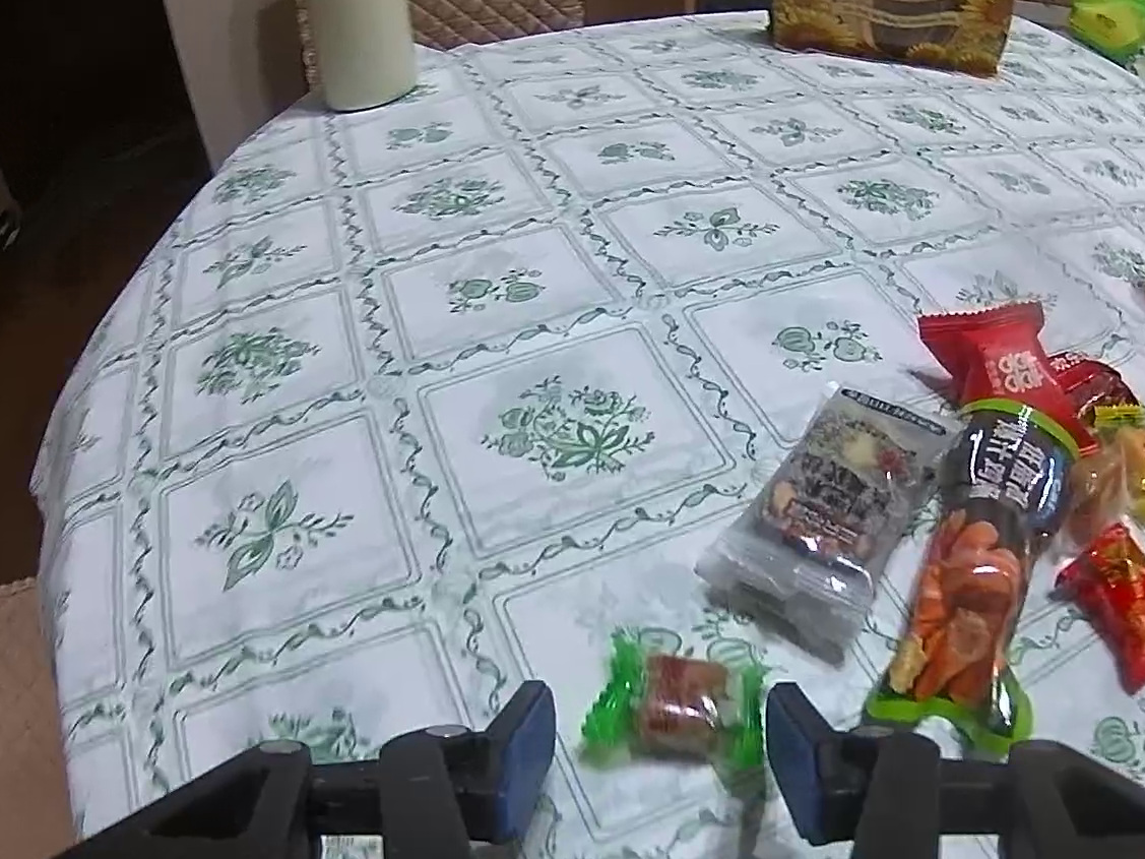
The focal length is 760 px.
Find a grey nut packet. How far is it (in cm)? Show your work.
Pixel: (820, 510)
Edges: (767, 482), (895, 547)
Size in the image = sqrt((895 - 767)**2 + (547 - 482)**2) = 144 px
Real size ~ 3.9 cm
Depth = focal length * real size / size in the image = 760 * 3.9 / 144 = 20.6 cm
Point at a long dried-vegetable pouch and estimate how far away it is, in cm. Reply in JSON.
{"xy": [972, 581], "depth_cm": 18.1}
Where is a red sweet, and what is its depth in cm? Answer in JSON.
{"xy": [1130, 607], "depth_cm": 19.0}
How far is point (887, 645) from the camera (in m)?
0.198
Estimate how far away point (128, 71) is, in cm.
177.9
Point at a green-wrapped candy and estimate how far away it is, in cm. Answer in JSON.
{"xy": [678, 709], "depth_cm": 17.3}
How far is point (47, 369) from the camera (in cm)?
136.9
